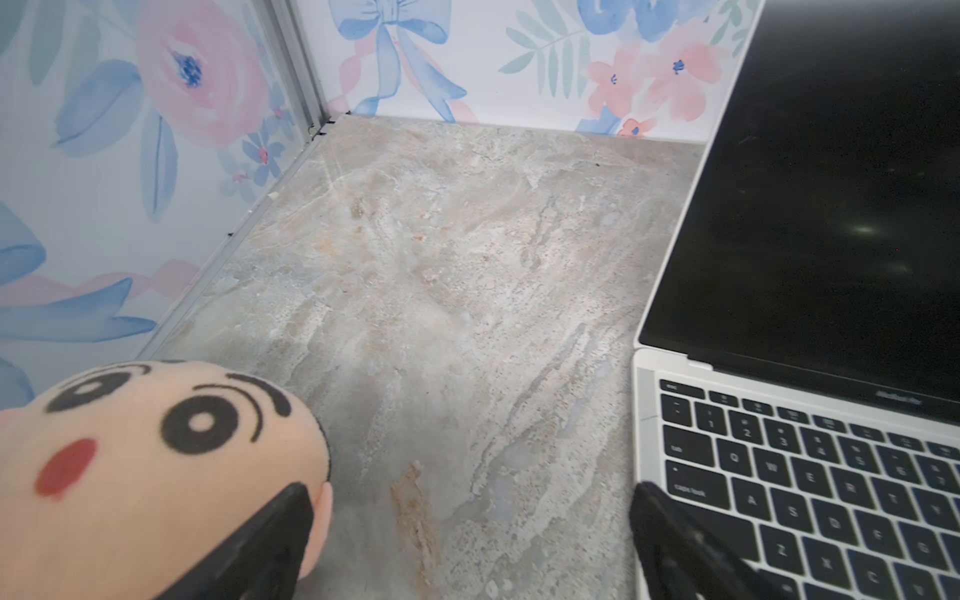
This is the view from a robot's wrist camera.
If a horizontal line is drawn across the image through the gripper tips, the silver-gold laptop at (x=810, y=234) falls above it.
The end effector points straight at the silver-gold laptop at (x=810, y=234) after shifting 17.8 cm to the right and 3.9 cm up.
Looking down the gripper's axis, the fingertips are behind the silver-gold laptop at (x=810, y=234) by 11.1 cm.
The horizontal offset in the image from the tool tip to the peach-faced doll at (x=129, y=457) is 11.2 cm to the left.
